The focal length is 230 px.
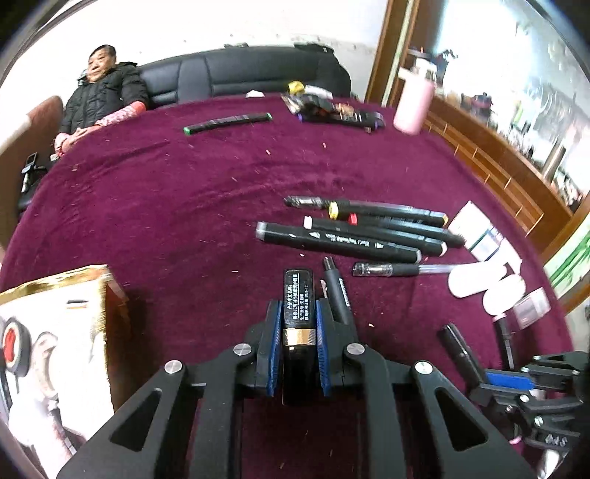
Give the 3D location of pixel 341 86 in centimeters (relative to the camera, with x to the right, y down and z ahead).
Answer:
(29.2, -103.1, 113.3)

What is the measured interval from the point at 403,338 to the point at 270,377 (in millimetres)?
125

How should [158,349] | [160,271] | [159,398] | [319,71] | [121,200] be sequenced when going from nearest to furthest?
[159,398] < [158,349] < [160,271] < [121,200] < [319,71]

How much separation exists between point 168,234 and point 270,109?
13.17 inches

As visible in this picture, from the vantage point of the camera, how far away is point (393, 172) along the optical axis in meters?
0.29

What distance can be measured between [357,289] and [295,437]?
118 mm

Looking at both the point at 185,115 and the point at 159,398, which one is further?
the point at 185,115

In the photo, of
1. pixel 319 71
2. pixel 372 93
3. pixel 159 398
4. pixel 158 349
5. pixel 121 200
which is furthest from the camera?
pixel 372 93

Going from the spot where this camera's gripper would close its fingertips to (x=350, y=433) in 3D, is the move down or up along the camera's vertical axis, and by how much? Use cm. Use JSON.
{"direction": "down", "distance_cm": 8.0}

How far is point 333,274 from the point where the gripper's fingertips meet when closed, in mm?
46

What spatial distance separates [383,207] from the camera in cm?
21.7

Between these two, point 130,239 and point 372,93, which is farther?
point 372,93

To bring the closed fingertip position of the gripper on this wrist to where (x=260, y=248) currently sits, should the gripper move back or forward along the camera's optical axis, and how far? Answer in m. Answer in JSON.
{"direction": "forward", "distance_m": 0.053}

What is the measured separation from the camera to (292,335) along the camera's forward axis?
0.10 m

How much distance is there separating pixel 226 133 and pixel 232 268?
0.789 feet

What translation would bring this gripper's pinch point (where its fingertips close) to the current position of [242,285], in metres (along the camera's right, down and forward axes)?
(-0.038, -0.010, 0.031)

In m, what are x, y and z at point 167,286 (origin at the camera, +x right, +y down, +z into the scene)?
(-0.096, 0.027, 0.151)

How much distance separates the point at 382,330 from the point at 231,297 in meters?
0.11

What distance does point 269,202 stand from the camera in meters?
0.22

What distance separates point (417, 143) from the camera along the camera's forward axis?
1.266 ft

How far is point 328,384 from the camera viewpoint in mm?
62

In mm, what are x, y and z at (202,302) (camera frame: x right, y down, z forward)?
(-66, 37, 149)

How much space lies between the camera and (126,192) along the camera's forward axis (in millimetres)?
207

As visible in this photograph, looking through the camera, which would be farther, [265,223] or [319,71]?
[319,71]

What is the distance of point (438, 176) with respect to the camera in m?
0.31

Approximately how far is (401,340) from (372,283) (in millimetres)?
52

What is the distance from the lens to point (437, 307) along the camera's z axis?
16.6 centimetres
